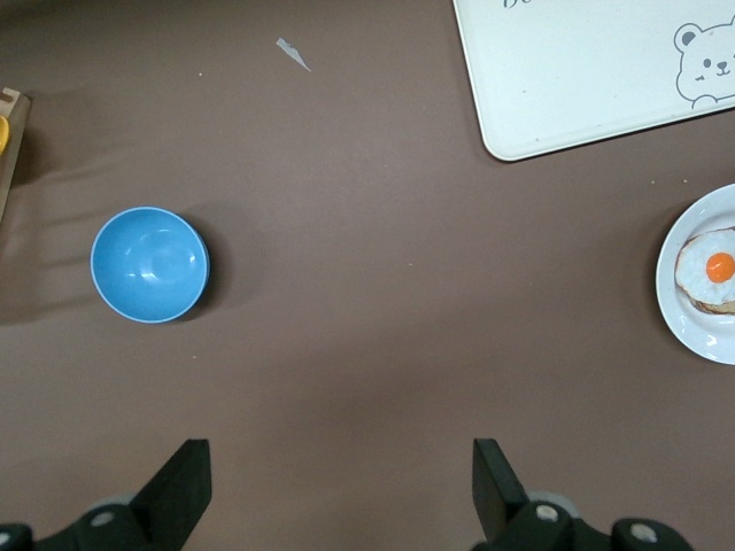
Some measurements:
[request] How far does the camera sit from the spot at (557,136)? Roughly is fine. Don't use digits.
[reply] Fifty-four centimetres
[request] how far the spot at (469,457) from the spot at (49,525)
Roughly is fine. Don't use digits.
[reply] Fifty-seven centimetres
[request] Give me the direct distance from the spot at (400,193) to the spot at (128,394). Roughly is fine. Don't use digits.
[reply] Forty-four centimetres
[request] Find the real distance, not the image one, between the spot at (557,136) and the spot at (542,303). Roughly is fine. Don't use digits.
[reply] Twenty-one centimetres
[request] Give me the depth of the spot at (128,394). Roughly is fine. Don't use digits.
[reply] Fifty-eight centimetres
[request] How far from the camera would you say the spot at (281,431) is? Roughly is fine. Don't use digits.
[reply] Fifty-eight centimetres
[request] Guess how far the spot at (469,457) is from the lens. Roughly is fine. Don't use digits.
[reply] Fifty-eight centimetres
